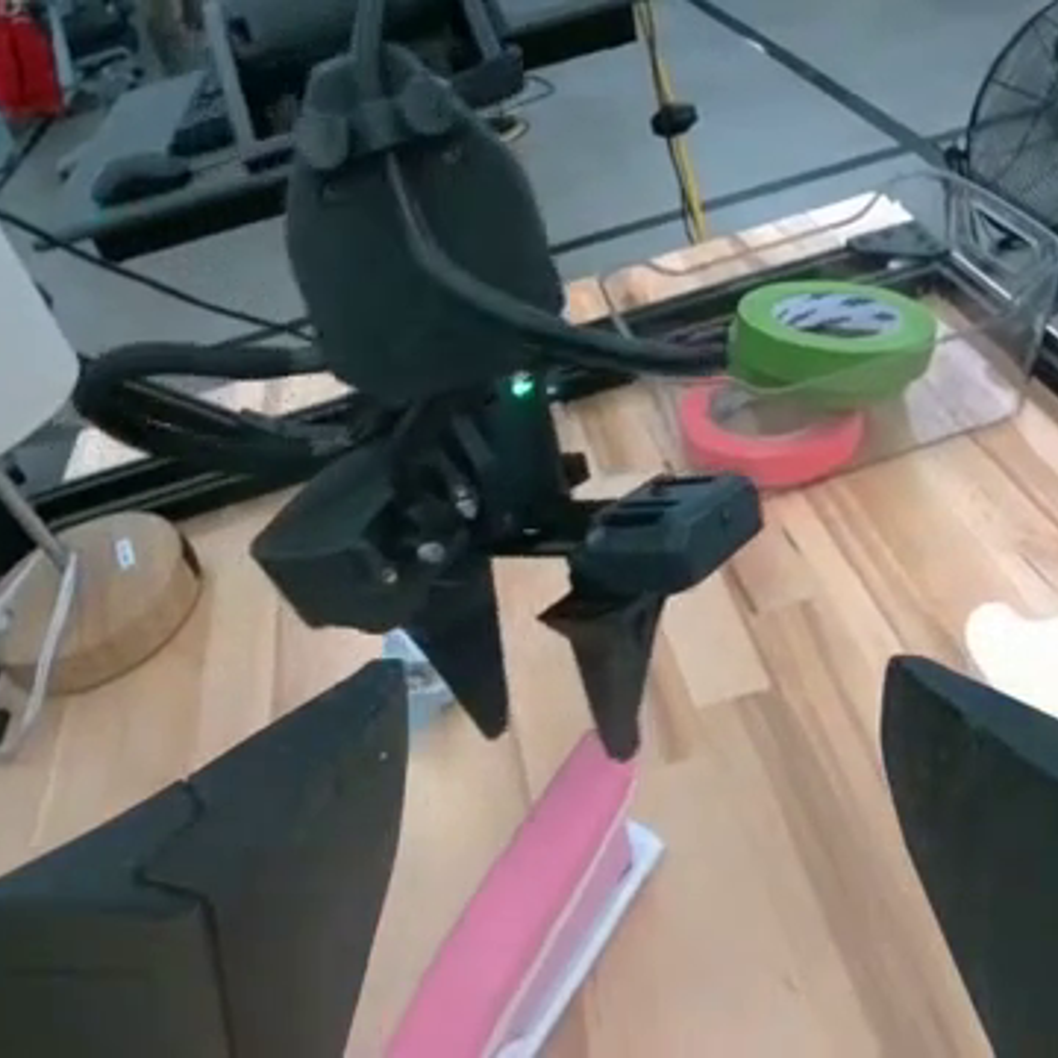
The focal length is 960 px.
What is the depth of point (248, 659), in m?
0.596
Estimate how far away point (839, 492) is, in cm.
59.0
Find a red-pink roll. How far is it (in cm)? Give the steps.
Position in the image: (783, 459)
Opposite edges: (681, 417), (849, 461)
Size in pixels = sqrt((849 - 681)^2 + (461 - 417)^2) = 174 px
Actual size: about 11.0 cm
Distance = focal length * actual size / size in pixels = 960 * 11.0 / 174 = 60.7 cm
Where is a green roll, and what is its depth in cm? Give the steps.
Position in the image: (827, 339)
Opposite edges: (734, 326), (931, 358)
Size in pixels = sqrt((931 - 734)^2 + (358 - 326)^2) = 200 px
Actual size: about 11.9 cm
Distance = focal length * actual size / size in pixels = 960 * 11.9 / 200 = 57.1 cm
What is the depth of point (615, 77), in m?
3.757
